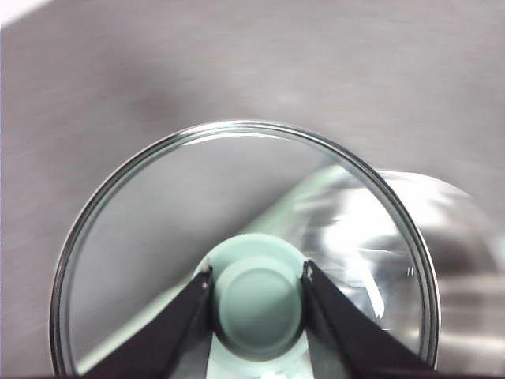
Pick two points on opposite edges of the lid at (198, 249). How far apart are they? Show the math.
True size ≈ 15.1 cm
Edges: (63, 249), (425, 249)
Size in the image = 425 − 63 = 362 px
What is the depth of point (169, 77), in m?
0.416
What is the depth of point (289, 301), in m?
0.103
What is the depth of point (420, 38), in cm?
45.2
